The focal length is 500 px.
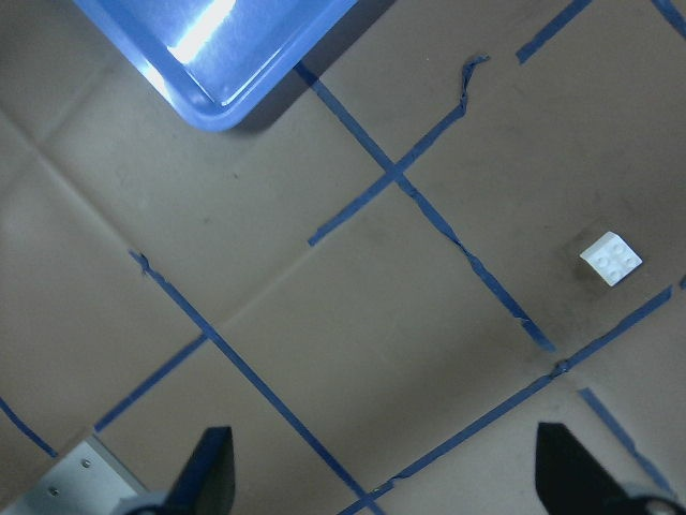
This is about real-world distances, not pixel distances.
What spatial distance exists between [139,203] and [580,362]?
438 mm

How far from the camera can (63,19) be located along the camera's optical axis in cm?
44.7

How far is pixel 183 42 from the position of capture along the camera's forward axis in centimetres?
43.7

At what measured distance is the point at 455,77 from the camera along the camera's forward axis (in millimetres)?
415

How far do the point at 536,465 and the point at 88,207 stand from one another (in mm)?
469

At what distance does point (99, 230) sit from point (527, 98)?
414 mm

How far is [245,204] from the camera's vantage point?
46.1cm

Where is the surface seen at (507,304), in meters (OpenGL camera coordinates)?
(0.144, -0.045, -0.450)

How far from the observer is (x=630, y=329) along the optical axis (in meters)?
0.441

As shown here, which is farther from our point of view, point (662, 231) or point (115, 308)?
point (115, 308)

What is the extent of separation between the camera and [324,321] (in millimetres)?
476

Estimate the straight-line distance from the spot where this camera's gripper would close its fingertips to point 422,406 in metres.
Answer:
0.340

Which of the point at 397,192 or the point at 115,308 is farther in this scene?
the point at 115,308

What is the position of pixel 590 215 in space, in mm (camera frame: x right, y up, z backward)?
(207, 34, -425)

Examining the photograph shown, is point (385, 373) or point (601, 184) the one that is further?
point (385, 373)

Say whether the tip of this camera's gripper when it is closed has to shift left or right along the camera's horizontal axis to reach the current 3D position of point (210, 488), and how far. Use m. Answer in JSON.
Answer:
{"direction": "left", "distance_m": 0.045}

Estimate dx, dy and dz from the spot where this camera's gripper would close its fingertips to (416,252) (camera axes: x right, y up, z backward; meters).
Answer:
(0.050, 0.061, -0.291)

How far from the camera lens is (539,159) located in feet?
1.380

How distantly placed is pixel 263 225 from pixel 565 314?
0.943ft

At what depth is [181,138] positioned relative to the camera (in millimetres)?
456

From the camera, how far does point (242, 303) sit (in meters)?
0.483

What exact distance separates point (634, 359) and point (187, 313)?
0.423 metres

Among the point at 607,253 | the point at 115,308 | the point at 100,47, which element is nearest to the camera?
the point at 607,253

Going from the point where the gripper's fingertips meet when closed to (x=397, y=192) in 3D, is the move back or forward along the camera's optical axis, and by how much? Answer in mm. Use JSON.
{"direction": "forward", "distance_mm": 282}

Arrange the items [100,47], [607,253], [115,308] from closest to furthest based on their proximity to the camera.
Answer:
[607,253] < [100,47] < [115,308]

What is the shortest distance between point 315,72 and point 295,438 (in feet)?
1.166

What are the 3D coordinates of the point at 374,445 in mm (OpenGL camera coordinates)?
(25, -192, -497)
